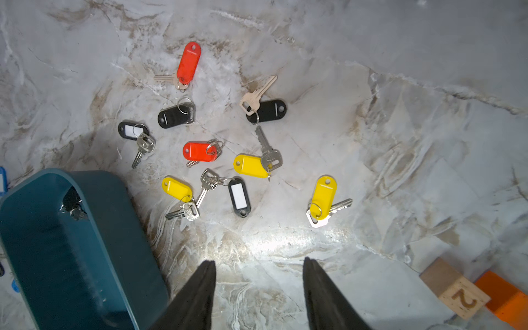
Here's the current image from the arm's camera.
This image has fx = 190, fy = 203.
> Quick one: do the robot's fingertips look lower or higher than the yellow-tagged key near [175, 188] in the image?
Lower
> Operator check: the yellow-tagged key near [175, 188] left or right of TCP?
left
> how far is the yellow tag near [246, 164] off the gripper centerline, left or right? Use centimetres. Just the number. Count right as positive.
-1.9
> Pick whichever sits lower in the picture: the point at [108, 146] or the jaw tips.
The jaw tips
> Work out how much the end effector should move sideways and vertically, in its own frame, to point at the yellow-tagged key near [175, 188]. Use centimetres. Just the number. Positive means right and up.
(-11.8, -5.3)
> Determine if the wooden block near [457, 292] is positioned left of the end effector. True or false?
False
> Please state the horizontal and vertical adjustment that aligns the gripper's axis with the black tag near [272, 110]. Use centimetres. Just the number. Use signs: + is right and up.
(1.2, 4.3)
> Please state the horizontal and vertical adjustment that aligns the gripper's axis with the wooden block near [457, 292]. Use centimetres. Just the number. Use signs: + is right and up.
(18.3, -8.9)
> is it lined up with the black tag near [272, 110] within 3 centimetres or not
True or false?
False
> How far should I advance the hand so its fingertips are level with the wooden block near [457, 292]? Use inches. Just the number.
1.7
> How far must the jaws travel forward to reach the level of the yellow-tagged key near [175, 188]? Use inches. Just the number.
5.9
